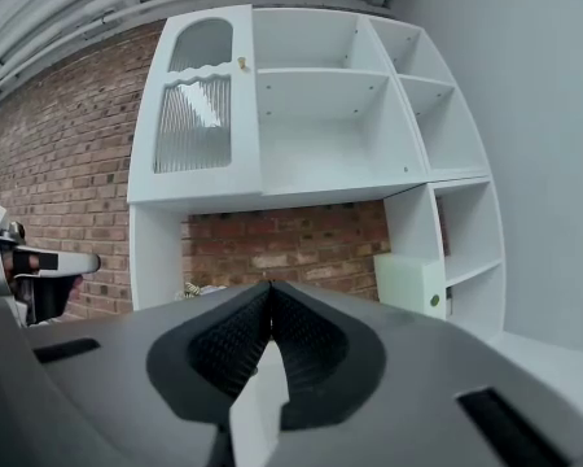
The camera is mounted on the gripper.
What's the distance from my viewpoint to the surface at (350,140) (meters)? 0.657 meters
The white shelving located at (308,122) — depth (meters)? 0.639 meters
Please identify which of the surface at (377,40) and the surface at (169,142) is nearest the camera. the surface at (169,142)
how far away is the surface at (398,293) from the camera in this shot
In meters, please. 0.521 meters
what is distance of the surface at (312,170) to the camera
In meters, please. 0.640 meters
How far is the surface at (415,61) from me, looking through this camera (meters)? 0.556 meters
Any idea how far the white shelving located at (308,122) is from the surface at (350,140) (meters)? 0.170 meters
